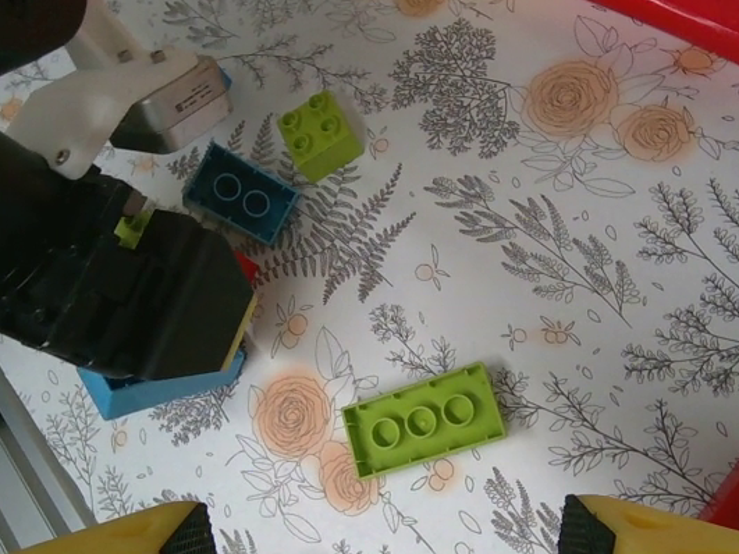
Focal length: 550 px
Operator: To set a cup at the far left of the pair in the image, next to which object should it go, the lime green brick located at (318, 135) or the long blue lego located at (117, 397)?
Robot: the long blue lego
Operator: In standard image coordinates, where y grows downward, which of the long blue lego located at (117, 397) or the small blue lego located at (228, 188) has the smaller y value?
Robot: the small blue lego
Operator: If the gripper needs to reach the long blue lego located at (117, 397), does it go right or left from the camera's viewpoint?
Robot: left
